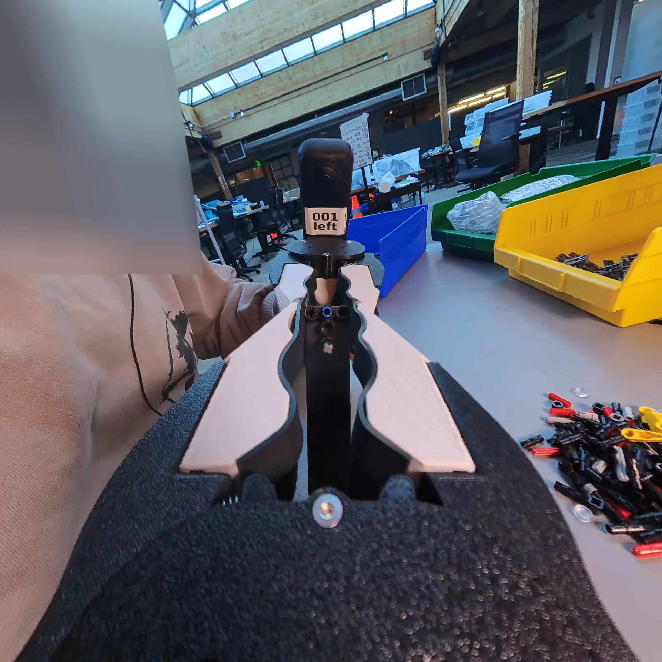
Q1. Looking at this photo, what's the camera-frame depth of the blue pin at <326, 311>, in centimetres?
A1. 14.1

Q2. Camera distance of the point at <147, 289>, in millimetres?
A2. 297

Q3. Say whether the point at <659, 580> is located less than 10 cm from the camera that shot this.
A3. no

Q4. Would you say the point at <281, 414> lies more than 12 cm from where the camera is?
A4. no

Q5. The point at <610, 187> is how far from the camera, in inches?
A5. 15.8

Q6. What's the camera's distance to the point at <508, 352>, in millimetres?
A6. 295

